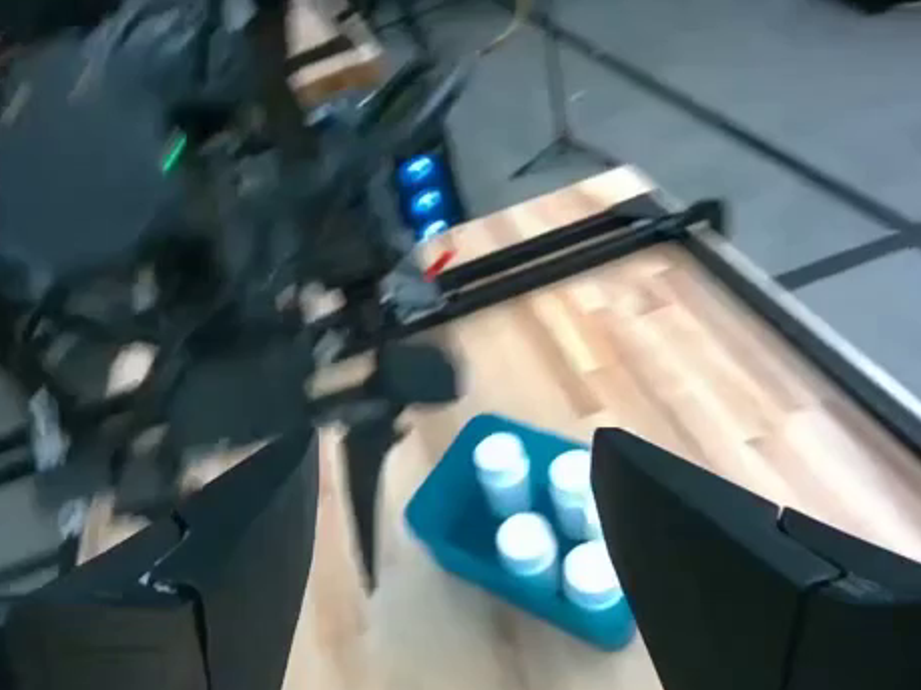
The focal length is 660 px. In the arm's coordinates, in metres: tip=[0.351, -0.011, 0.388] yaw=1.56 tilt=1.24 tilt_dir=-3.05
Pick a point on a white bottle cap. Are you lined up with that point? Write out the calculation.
White bottle cap: pixel (592, 586)
Where the gripper would land if lowered straight down: below the image
Gap right in the image ≈ 0.011 m
Gap up in the image ≈ 0.152 m
Image right, in the arm's axes = (cos(yaw), sin(yaw)) = (cos(1.56), sin(1.56)) = (0.011, 1.000)
Image up, in the arm's axes = (-sin(yaw), cos(yaw)) = (-1.000, 0.011)
Move = gap right × image right + gap up × image up = 0.011 × (0.011, 1.000) + 0.152 × (-1.000, 0.011) = (-0.152, 0.013) m
Goal = tip + move = (0.351, -0.011) + (-0.152, 0.013) = (0.199, 0.002) m
Length of the move = √((-0.152)² + 0.013²) = 0.153 m
Lined up (within 0.02 m)? 0.153 ≥ 0.02, so no
